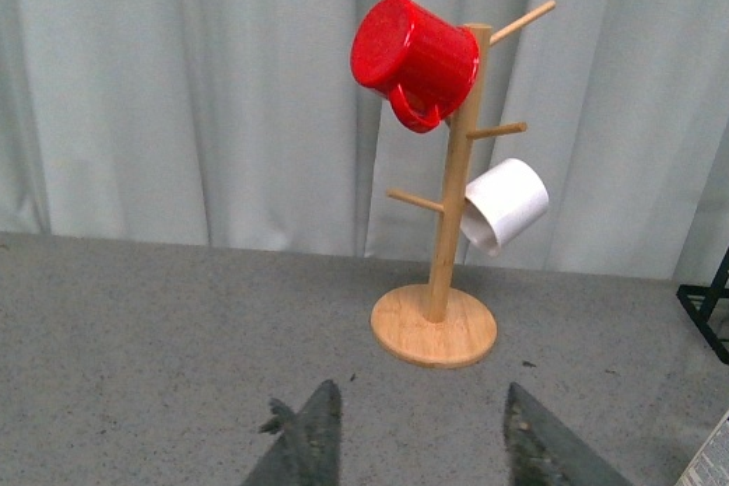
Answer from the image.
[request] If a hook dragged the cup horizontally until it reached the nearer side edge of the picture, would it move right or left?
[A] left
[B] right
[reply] B
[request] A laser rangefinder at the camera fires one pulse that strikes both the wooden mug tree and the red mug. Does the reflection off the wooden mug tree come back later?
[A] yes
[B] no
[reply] A
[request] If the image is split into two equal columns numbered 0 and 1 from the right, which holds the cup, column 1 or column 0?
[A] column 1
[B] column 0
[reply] B
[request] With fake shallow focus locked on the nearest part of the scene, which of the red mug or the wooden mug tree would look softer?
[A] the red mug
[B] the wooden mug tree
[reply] B
